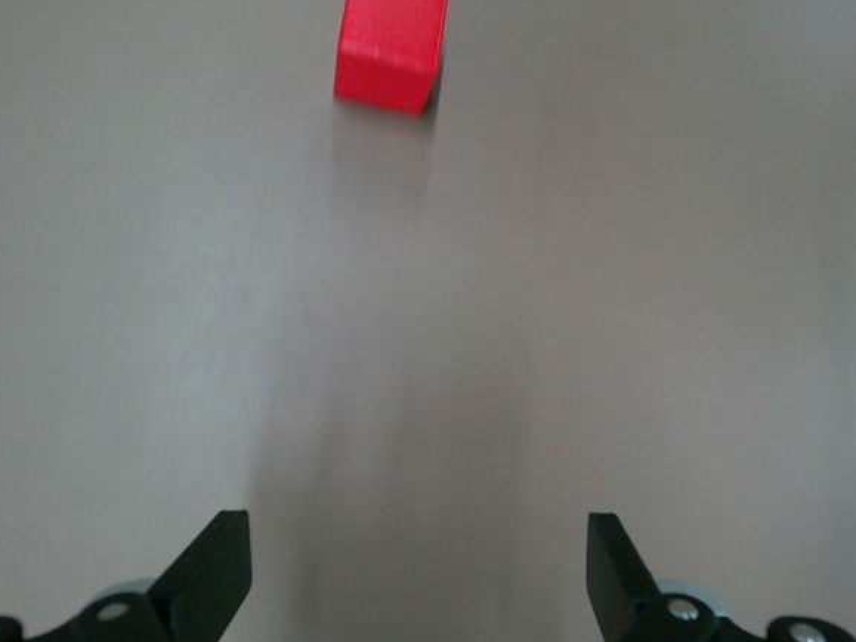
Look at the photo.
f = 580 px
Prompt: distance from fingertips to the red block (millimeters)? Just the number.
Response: 226

